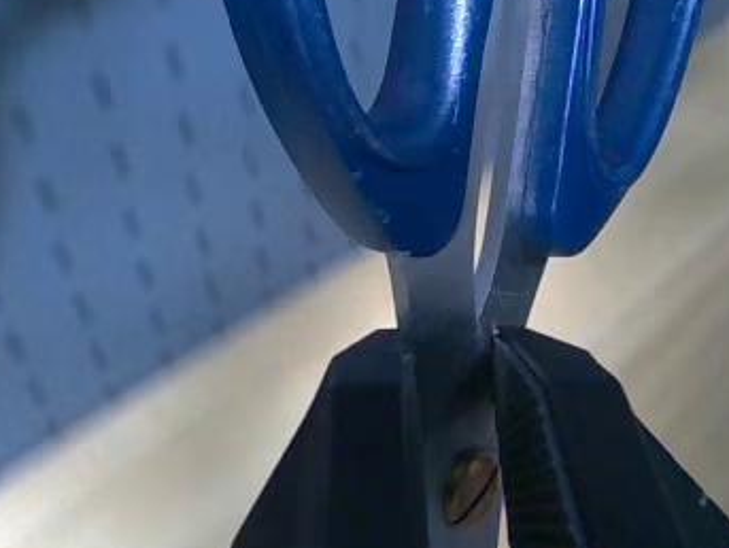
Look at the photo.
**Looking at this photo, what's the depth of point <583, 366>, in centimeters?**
It's 8.7 centimeters away.

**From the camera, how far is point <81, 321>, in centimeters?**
Roughly 28.5 centimeters.

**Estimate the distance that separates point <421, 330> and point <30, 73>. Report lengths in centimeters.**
16.9 centimeters

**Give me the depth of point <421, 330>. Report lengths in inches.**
3.8 inches.

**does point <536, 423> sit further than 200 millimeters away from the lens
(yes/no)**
No.

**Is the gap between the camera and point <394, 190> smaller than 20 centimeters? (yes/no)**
Yes.

